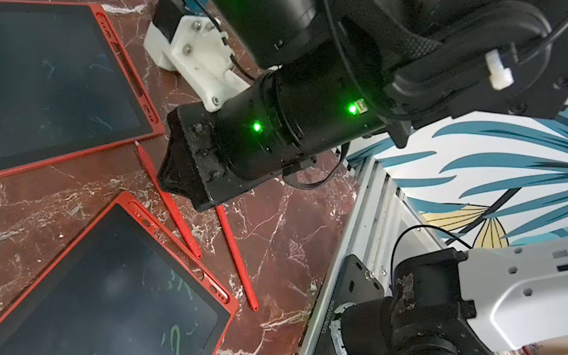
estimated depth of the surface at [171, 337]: 282 millimeters
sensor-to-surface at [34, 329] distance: 217 millimeters
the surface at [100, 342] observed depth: 243 millimeters
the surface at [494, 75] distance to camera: 161 millimeters
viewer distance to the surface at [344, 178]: 573 millimeters
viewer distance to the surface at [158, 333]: 276 millimeters
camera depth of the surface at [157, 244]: 306 millimeters
